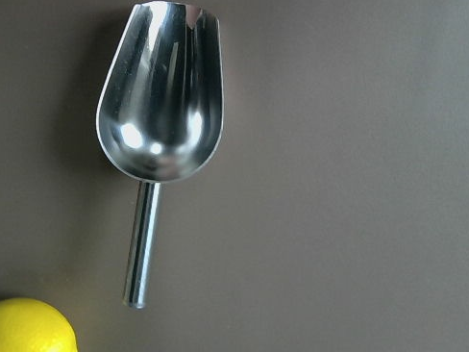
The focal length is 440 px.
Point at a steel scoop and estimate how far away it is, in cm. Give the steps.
Pixel: (159, 113)
Edge pixels: (106, 154), (212, 154)
Size in the image = 212 - 106 = 106 px
Physical size ≈ 8.2 cm
Depth = focal length · physical size / size in the image = 440 · 8.2 / 106 = 34.0 cm
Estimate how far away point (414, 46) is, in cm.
37.5
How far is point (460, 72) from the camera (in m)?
0.375
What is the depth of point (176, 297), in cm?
39.6
